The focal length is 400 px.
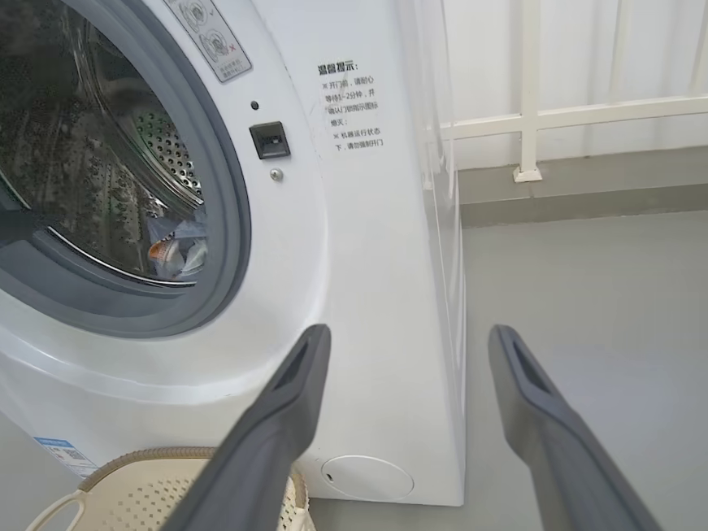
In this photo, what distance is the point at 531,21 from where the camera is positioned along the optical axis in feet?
2.389

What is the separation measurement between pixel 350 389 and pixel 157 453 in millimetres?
268

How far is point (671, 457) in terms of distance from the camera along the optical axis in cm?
43.0

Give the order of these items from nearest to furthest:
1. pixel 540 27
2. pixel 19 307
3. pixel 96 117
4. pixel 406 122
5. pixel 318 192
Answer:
pixel 406 122, pixel 318 192, pixel 19 307, pixel 96 117, pixel 540 27

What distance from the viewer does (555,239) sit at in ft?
2.831

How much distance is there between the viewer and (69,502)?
0.436 meters

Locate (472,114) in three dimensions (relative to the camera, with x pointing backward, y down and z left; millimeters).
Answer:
(-882, -344, -272)

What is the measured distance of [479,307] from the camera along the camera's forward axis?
0.730 meters

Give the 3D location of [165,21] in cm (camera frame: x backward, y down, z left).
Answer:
(-23.0, -13.6, 10.4)

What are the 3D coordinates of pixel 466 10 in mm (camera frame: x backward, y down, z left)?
(-779, -514, -229)

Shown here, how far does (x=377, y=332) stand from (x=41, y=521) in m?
0.401

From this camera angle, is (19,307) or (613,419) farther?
(613,419)

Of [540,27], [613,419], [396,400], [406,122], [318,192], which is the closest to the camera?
[406,122]

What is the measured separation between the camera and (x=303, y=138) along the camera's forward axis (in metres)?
0.248

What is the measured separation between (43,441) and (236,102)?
0.562 metres

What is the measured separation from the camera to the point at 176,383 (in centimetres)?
42.5

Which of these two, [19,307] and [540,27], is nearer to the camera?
[19,307]

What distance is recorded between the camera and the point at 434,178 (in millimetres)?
267

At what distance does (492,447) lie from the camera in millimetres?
499

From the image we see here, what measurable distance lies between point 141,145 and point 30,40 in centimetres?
17.9

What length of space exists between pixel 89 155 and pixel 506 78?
773 mm

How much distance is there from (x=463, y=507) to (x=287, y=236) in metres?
0.384

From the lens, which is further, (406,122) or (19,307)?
(19,307)
